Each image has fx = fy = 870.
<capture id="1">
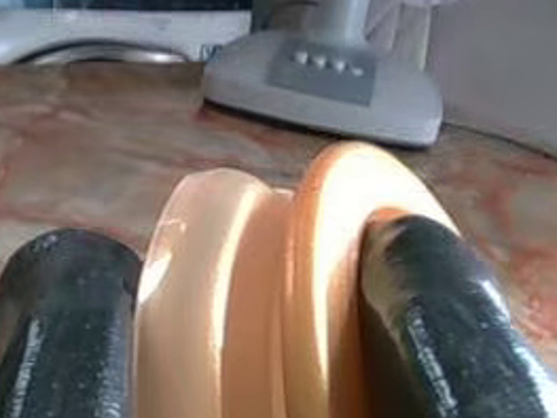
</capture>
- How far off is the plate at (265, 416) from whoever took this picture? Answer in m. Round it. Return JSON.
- {"estimate_m": 0.08}
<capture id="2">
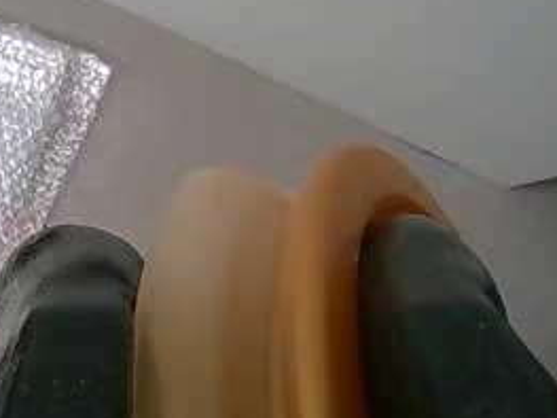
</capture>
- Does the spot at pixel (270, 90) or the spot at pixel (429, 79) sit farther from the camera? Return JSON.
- {"estimate": "spot at pixel (270, 90)"}
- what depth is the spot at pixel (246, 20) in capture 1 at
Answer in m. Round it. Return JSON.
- {"estimate_m": 1.14}
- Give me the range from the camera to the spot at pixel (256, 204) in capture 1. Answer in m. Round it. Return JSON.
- {"estimate_m": 0.10}
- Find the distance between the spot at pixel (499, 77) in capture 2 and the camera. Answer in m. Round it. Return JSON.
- {"estimate_m": 0.46}
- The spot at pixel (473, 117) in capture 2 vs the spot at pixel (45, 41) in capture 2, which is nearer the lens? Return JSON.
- {"estimate": "spot at pixel (473, 117) in capture 2"}
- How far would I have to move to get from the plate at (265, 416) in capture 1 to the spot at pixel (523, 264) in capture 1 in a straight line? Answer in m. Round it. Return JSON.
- {"estimate_m": 0.56}
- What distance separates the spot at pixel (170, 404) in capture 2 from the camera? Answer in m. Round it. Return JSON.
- {"estimate_m": 0.07}
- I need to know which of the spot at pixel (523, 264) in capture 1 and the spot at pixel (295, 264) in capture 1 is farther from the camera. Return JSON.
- {"estimate": "spot at pixel (523, 264) in capture 1"}
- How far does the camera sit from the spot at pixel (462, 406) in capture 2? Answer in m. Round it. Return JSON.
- {"estimate_m": 0.06}
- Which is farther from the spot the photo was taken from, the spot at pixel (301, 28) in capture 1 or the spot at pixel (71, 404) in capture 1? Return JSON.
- {"estimate": "spot at pixel (301, 28) in capture 1"}
